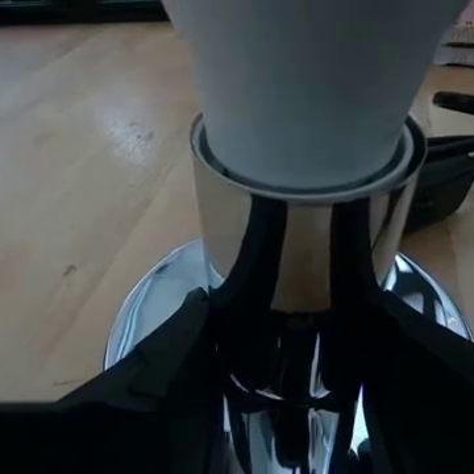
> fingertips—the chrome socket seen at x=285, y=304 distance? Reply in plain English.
The chrome socket seen at x=285, y=304 lies roughly 1.2 inches from the fingertips.
